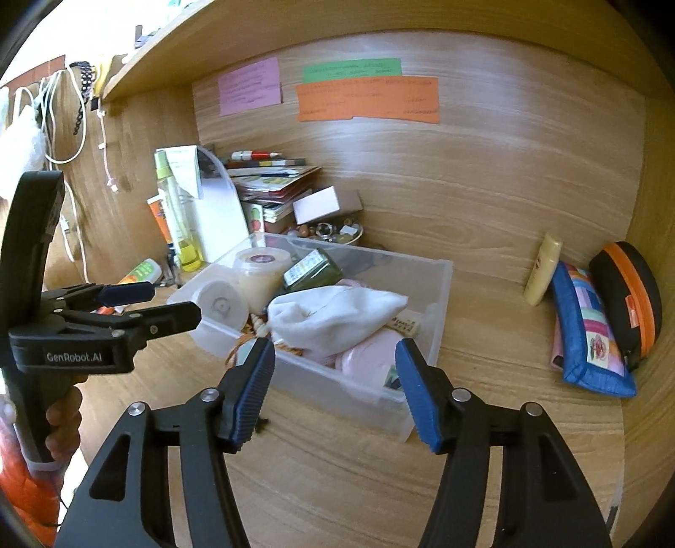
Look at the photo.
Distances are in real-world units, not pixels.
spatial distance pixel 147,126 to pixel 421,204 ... 50.3cm
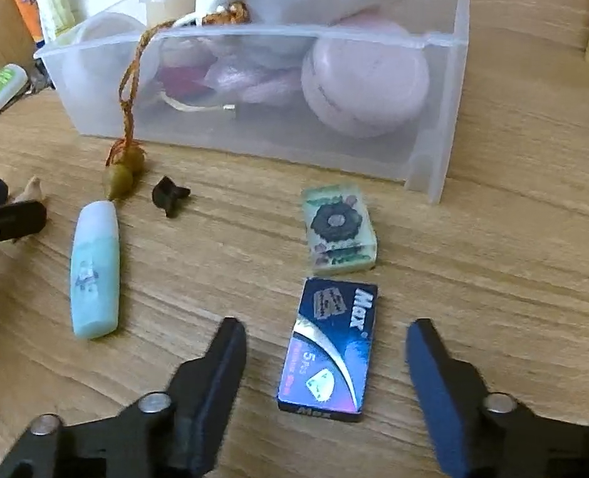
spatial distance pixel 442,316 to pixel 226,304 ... 8.1cm
